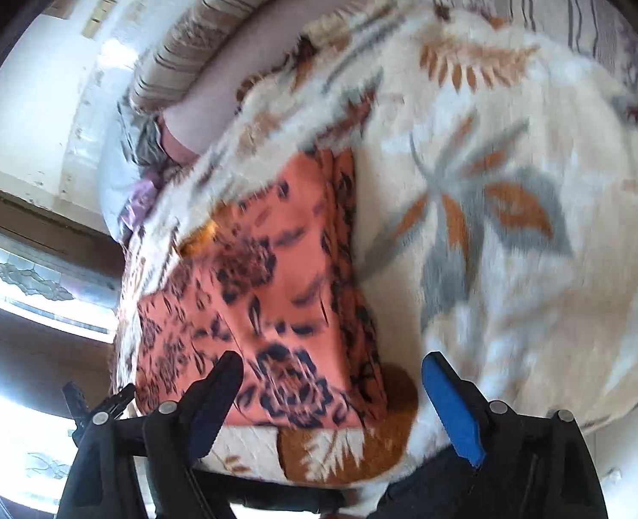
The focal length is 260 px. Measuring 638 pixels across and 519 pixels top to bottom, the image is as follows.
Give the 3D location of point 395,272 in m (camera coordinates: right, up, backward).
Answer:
(0.051, -0.008, -0.169)

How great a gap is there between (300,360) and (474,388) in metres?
0.117

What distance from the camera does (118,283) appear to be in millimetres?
1130

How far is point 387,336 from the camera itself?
15.9cm

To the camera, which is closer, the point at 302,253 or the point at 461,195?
the point at 461,195

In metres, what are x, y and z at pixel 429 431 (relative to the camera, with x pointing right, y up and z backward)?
(0.067, -0.104, -0.125)

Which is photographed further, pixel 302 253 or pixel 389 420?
pixel 302 253

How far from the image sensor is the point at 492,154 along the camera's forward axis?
143 mm

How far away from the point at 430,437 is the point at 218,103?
0.751 meters

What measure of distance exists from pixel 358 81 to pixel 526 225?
0.918 ft

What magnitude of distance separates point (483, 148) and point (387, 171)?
0.082 metres

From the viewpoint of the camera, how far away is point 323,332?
0.158 metres

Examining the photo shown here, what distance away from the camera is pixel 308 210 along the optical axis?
8.29 inches

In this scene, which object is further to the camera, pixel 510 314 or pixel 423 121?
pixel 423 121

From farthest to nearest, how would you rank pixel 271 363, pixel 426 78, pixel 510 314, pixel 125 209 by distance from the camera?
pixel 125 209, pixel 426 78, pixel 271 363, pixel 510 314

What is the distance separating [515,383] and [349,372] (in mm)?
99

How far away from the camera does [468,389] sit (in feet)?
0.234

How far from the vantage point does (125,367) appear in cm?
54.2

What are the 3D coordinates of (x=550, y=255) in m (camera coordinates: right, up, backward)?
(0.127, 0.006, -0.103)

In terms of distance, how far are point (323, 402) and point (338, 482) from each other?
8.1cm

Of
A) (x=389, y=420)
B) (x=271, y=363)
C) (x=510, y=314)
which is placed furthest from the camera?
(x=271, y=363)

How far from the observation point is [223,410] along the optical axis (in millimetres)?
83

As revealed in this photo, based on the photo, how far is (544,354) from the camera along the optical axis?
0.093 meters
